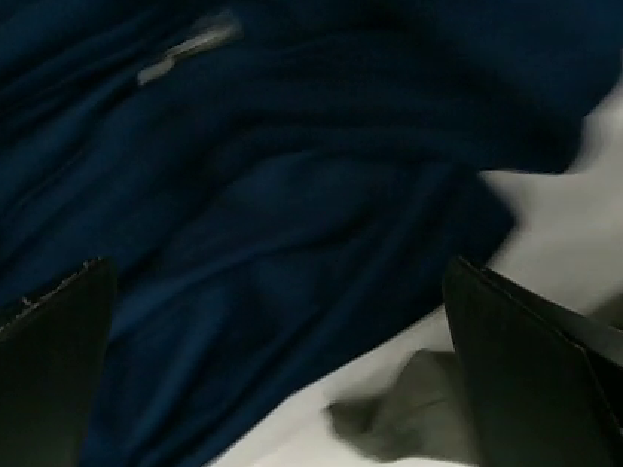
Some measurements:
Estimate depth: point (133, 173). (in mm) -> roughly 223 mm
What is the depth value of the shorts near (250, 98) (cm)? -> roughly 22 cm
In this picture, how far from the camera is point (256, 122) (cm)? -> roughly 22 cm
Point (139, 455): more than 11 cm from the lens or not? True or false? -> true
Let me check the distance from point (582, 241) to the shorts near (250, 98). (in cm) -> roughly 16 cm
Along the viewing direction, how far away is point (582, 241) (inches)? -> roughly 10 in
